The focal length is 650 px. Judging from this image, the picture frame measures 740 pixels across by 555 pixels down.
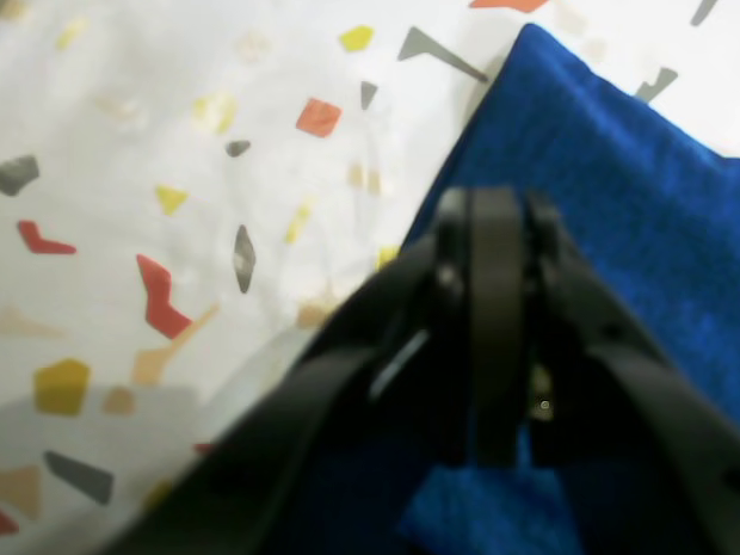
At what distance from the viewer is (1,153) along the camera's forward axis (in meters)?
0.167

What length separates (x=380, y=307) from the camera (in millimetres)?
93

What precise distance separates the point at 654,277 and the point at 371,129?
0.079 meters

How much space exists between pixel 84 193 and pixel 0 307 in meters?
0.031

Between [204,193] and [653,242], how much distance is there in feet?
0.358

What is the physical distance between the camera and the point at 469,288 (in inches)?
3.87

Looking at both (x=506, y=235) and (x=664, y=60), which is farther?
(x=664, y=60)

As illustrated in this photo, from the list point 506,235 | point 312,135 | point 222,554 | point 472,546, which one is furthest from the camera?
point 312,135

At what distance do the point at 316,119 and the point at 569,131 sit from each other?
2.48 inches

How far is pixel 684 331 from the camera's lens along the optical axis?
0.144m

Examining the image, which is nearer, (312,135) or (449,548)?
(449,548)

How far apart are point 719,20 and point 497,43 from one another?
0.196 feet

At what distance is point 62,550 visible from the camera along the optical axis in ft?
0.505

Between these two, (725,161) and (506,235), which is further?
(725,161)

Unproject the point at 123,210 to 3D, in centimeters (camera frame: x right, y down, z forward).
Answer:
(-5.6, -1.6, 16.5)

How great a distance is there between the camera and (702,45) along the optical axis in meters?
0.157

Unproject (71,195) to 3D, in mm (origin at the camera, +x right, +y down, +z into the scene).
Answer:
(-68, -19, 165)

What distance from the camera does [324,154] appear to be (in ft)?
0.538

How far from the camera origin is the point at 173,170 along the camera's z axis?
16.6 centimetres

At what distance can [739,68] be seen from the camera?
6.08 inches

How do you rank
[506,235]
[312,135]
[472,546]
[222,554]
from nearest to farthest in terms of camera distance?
1. [222,554]
2. [506,235]
3. [472,546]
4. [312,135]

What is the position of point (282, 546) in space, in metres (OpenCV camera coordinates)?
(-0.008, 0.025, 0.063)
